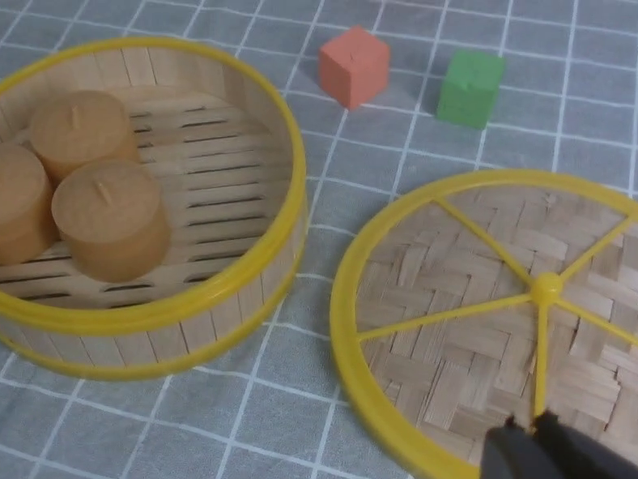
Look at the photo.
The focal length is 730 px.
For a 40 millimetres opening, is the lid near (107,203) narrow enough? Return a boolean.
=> False
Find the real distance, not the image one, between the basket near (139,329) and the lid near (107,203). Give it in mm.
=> That's roughly 78 millimetres.
